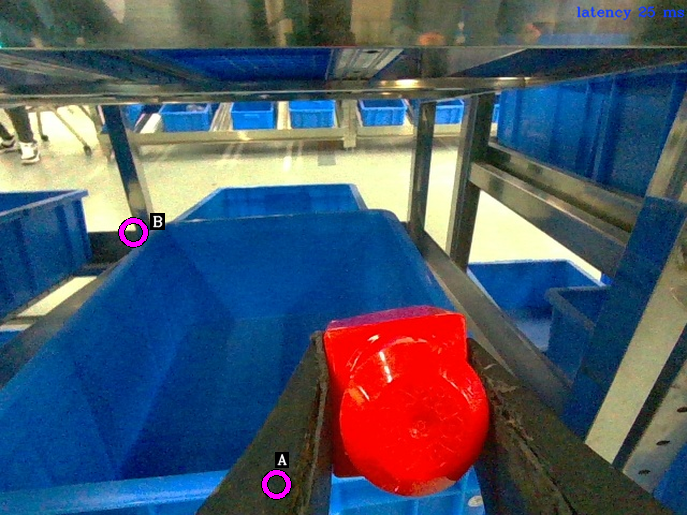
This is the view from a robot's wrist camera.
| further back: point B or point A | Point B. |
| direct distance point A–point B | 117.2cm. |
